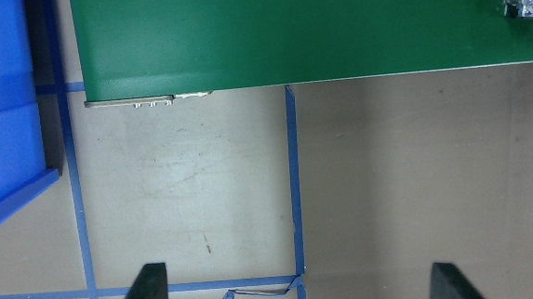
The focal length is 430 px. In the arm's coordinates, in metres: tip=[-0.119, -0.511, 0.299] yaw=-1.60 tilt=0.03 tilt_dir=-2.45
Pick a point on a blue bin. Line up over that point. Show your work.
Blue bin: pixel (9, 175)
Where the gripper would land: (277, 131)
Error right in the image ≈ -0.247 m
Error up in the image ≈ -0.021 m
Image right, in the arm's axes = (cos(yaw), sin(yaw)) = (cos(-1.60), sin(-1.60)) = (-0.029, -1.000)
Image up, in the arm's axes = (-sin(yaw), cos(yaw)) = (1.000, -0.029)
Move = error right × image right + error up × image up = -0.247 × (-0.029, -1.000) + (-0.021) × (1.000, -0.029) = (-0.014, 0.248) m
New position = tip + move = (-0.119, -0.511) + (-0.014, 0.248) = (-0.133, -0.263) m
Distance to move = √((-0.014)² + 0.248²) = 0.248 m
Already lined up (within 0.02 m)? 0.248 ≥ 0.02, so no
